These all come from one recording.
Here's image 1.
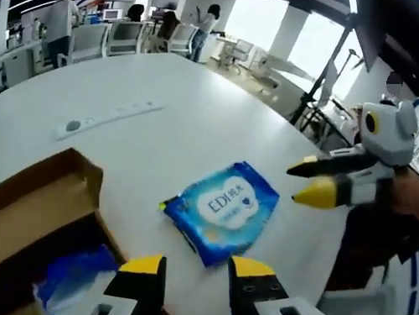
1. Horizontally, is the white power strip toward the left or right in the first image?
left
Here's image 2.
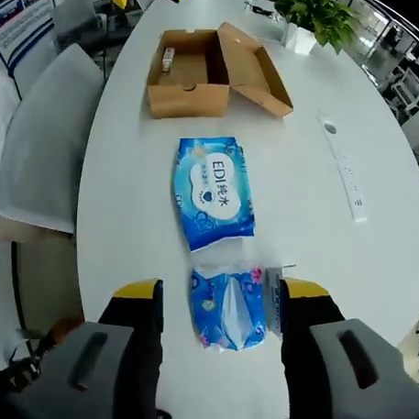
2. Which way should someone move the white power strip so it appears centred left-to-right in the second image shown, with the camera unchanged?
left
